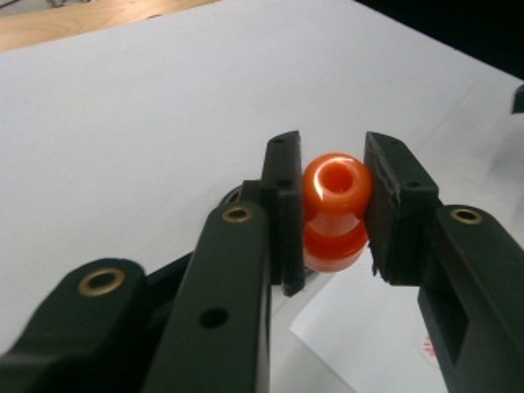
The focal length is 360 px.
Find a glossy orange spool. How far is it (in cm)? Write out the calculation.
Position in the image: (338, 185)
Endpoints: (337, 154), (337, 269)
Span in the image = 269 − 154 = 115 px
True span ≈ 3.6 cm
Distance from the camera = focal length × true span ÷ span in the image = 360 × 3.6 ÷ 115 = 11.3 cm
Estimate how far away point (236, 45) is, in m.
0.355
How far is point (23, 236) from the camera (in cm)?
18.0
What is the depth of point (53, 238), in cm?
18.3
